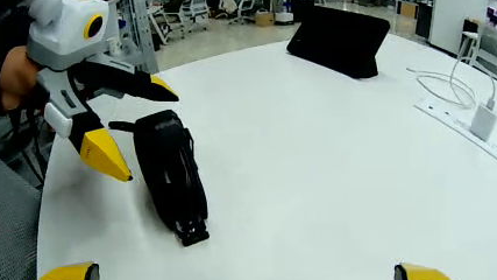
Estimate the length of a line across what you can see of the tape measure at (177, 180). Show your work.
Real size ≈ 11.3 cm
Opposite edges: (143, 116), (208, 237)
Size in the image = √((208 - 143)² + (237 - 116)²) = 137 px
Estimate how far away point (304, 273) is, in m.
0.164
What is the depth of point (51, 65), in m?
0.166
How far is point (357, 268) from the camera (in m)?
0.159
